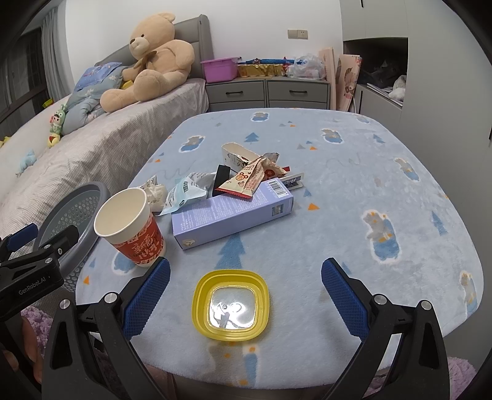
To spot the red paper cup near the beginning of an edge-to-edge sweep of the photo, should the sweep begin at the right or left edge?
Left
A pointer held at the yellow lid should indicate the red paper cup. Which way in the image does it aim horizontally, left or right?
Left
